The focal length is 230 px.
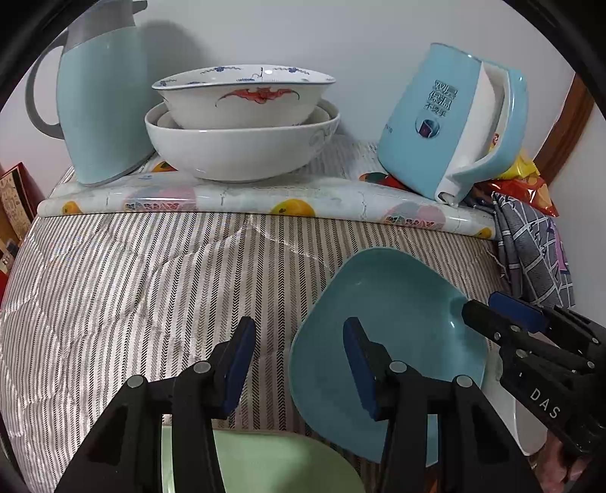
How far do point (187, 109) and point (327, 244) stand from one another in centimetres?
16.2

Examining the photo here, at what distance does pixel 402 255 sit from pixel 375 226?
0.064m

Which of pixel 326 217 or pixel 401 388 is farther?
pixel 326 217

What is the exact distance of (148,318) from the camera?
13.9 centimetres

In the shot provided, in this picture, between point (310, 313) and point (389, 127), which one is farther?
point (389, 127)

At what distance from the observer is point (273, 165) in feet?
0.562

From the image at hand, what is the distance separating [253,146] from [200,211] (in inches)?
3.08

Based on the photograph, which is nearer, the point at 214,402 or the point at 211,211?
the point at 214,402

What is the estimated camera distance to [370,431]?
11.2 cm

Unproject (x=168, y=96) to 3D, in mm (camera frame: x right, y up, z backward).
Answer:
(-104, 133, -126)

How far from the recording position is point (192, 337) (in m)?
0.138

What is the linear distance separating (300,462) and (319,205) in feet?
0.602

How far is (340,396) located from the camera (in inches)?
5.03

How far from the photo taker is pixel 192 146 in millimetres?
138

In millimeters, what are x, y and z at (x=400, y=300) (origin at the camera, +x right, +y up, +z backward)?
(78, -28, -166)

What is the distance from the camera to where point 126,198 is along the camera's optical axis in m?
0.165

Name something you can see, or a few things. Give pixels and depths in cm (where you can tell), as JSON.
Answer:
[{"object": "fruit-print mat", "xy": [265, 201], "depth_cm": 18.7}, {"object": "bigger white bowl", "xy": [242, 152], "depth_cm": 14.8}, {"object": "light green plate", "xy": [273, 467]}, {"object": "teal thermos jug", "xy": [102, 91]}, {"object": "patterned bowl", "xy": [242, 95], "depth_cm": 12.5}, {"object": "teal plate", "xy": [398, 322], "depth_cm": 15.9}]

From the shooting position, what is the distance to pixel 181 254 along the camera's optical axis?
0.169 meters
